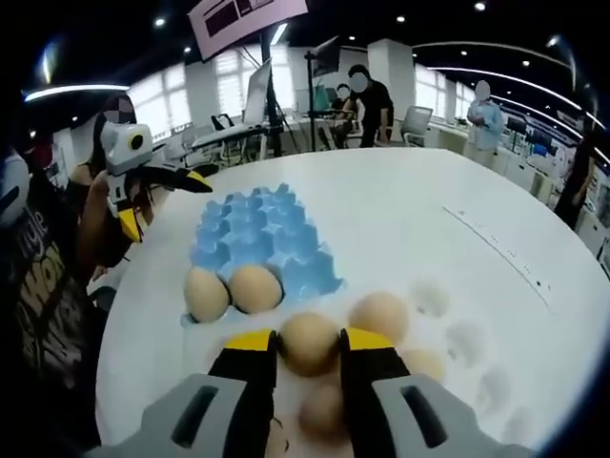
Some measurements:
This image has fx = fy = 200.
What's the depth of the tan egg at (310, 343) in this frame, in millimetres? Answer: About 97 mm.
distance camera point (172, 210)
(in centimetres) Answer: 37.8 cm or so.
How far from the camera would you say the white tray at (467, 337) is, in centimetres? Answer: It's about 11.3 cm away.
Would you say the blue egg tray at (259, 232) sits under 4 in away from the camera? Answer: no
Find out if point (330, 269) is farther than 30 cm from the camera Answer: no
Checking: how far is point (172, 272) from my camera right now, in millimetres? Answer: The depth is 220 mm.
